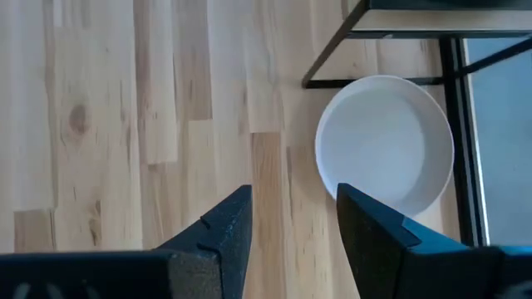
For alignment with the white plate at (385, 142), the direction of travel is right.
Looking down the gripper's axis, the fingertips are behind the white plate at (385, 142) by 244 mm.
